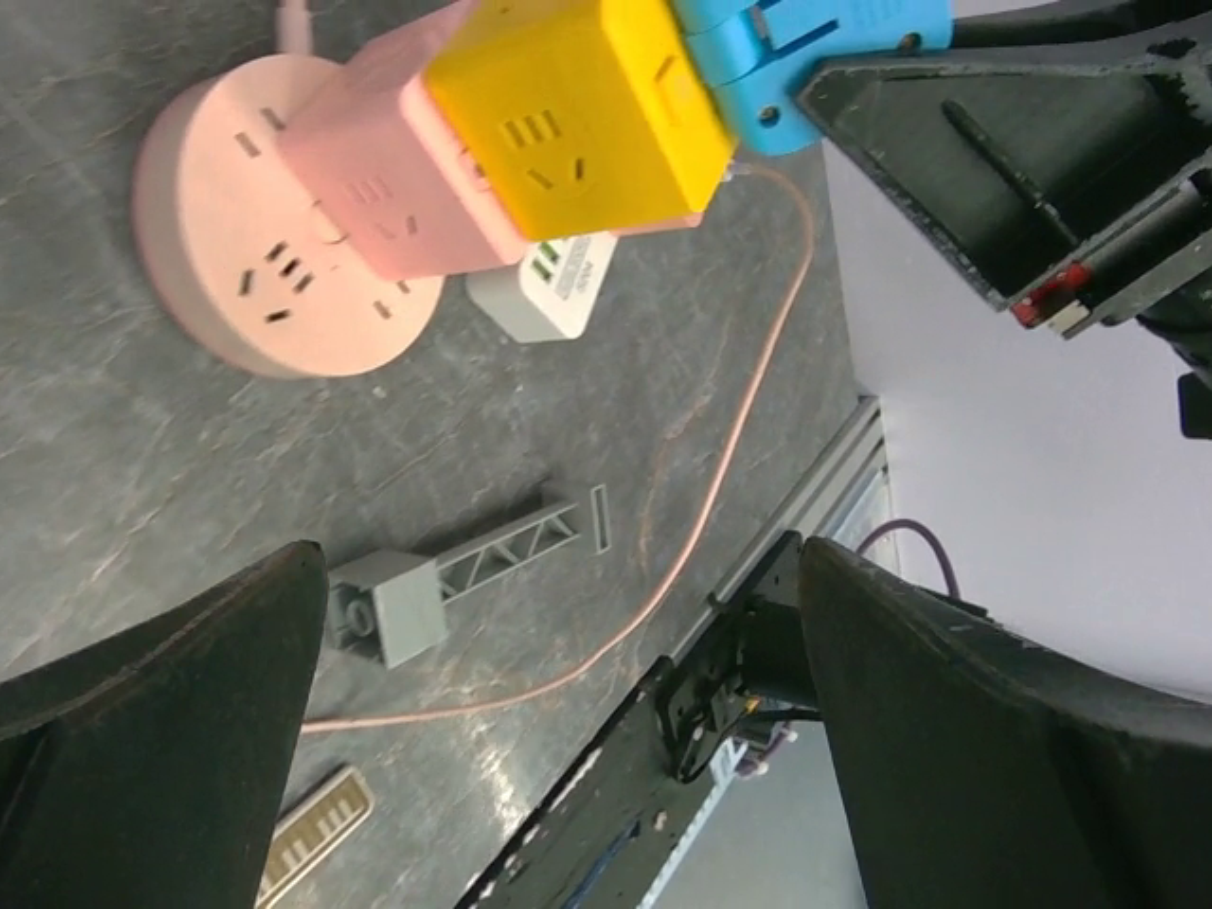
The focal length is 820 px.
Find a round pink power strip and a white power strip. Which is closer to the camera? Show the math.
Round pink power strip: pixel (269, 288), depth ≈ 24.8 cm
White power strip: pixel (531, 294), depth ≈ 33.6 cm
Depths: 24.8 < 33.6
Answer: round pink power strip
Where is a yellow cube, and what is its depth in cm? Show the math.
Location: (565, 86)
Opposite edges: (477, 160), (688, 58)
Apparent size = √((688 - 477)² + (160 - 58)²) = 234 px
Real size ≈ 6.2 cm
Depth = focal length × real size / apparent size = 820 × 6.2 / 234 = 21.7 cm
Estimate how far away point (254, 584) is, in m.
0.12
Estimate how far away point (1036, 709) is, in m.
0.07
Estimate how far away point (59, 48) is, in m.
0.23
